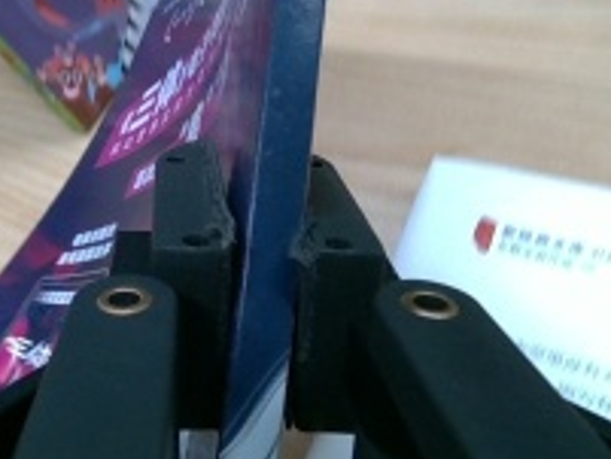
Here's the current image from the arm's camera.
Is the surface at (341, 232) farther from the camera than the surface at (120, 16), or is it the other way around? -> surface at (120, 16)
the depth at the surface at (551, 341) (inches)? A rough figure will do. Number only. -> 6
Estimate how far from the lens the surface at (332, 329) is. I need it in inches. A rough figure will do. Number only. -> 3
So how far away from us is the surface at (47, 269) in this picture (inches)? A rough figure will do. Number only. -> 8
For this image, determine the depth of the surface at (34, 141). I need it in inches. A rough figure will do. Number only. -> 10
